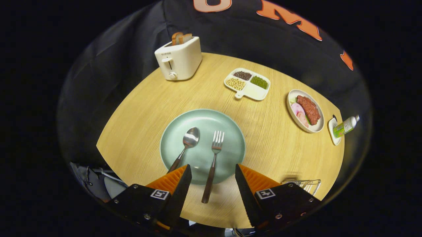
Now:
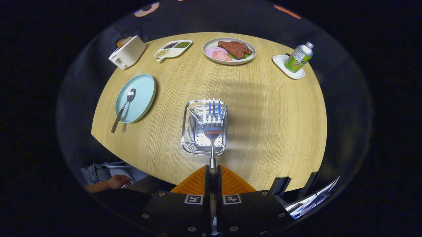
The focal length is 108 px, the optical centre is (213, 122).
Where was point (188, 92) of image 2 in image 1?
[276, 158]
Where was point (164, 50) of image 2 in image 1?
[237, 80]
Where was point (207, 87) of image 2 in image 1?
[291, 155]
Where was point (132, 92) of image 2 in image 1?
[194, 135]
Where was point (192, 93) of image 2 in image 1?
[279, 161]
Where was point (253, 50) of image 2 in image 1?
[321, 115]
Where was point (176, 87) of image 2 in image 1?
[264, 149]
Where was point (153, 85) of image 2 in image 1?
[237, 139]
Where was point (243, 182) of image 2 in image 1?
on the gripper
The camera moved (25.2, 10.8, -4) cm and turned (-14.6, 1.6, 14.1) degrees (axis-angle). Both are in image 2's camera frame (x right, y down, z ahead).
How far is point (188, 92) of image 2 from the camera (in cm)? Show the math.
In image 1: (276, 158)
Lens distortion: too large to triangulate
Estimated depth ≈ 30.1 cm
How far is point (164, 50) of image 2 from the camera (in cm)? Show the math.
In image 1: (237, 80)
Lens distortion: too large to triangulate
Estimated depth ≈ 34.9 cm
